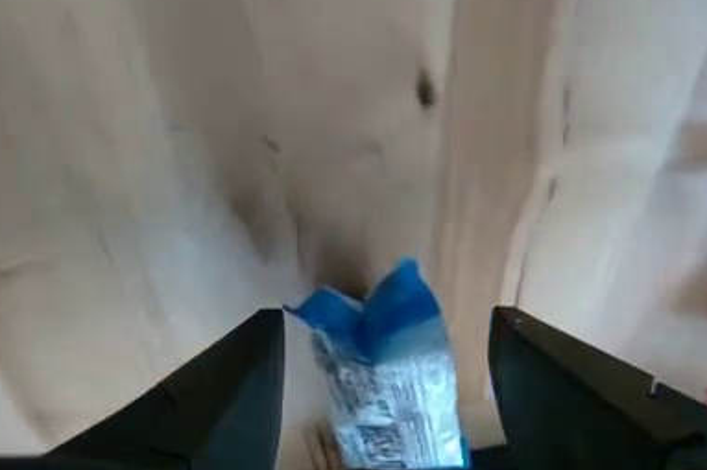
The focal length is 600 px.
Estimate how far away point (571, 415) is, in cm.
7.6
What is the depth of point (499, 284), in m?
0.129
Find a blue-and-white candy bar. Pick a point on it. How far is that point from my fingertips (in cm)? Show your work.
Where the fingertips would meet: at (396, 334), depth ≈ 10.9 cm
Blue-and-white candy bar: at (379, 373), depth ≈ 11.6 cm
Forward = object depth − fingertip depth = 11.6 − 10.9 = 0.7 cm
Right of the fingertips ≈ -0.3 cm
Down from the fingertips ≈ 0.9 cm
Total distance = √(forward² + right² + down²) = √(0.7² + (-0.3)² + 0.9²) = 1.2 cm
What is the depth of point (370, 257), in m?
0.116
